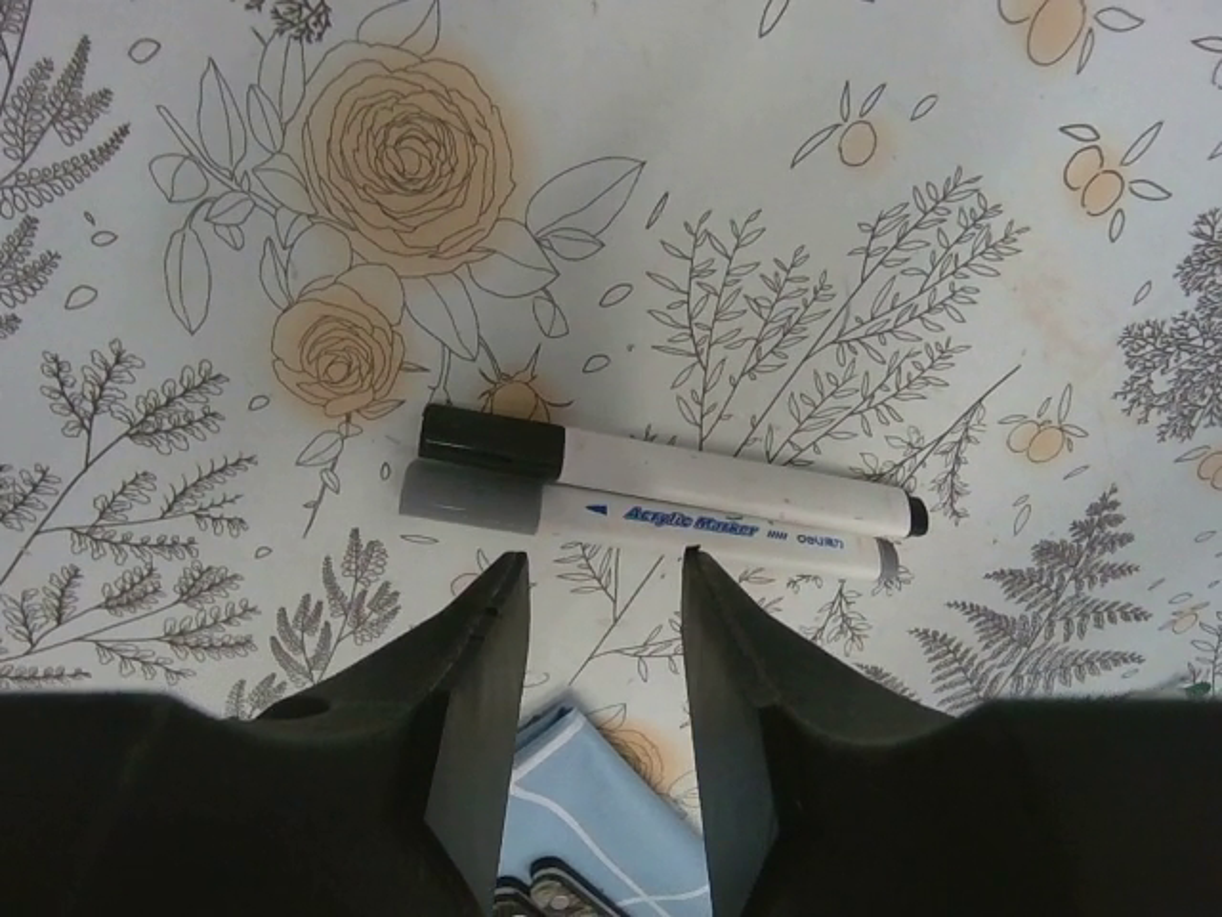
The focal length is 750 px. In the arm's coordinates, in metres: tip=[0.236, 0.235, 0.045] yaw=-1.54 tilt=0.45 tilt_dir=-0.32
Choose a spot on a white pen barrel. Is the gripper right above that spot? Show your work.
White pen barrel: pixel (608, 463)
Going straight down, the gripper lands at: (590, 514)
Error right in the image ≈ 0.004 m
Error up in the image ≈ 0.011 m
Image right, in the arm's axes = (cos(yaw), sin(yaw)) = (cos(-1.54), sin(-1.54)) = (0.031, -1.000)
Image up, in the arm's axes = (-sin(yaw), cos(yaw)) = (1.000, 0.031)
Move = error right · image right + error up · image up = 0.004 · (0.031, -1.000) + 0.011 · (1.000, 0.031) = (0.011, -0.004) m
New position = tip + move = (0.236, 0.235) + (0.011, -0.004) = (0.247, 0.231) m
Length of the move = √(0.011² + (-0.004)²) = 0.012 m
Lined up (within 0.02 m)? 0.012 < 0.02, so yes
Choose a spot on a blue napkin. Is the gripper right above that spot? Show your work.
Blue napkin: pixel (583, 810)
Going straight down, the gripper lands at: (590, 514)
Error right in the image ≈ -0.002 m
Error up in the image ≈ -0.102 m
Image right, in the arm's axes = (cos(yaw), sin(yaw)) = (cos(-1.54), sin(-1.54)) = (0.031, -1.000)
Image up, in the arm's axes = (-sin(yaw), cos(yaw)) = (1.000, 0.031)
Move = error right · image right + error up · image up = -0.002 · (0.031, -1.000) + (-0.102) · (1.000, 0.031) = (-0.102, -0.001) m
New position = tip + move = (0.236, 0.235) + (-0.102, -0.001) = (0.134, 0.234) m
Length of the move = √((-0.102)² + (-0.001)²) = 0.102 m
Lined up (within 0.02 m)? 0.102 ≥ 0.02, so no
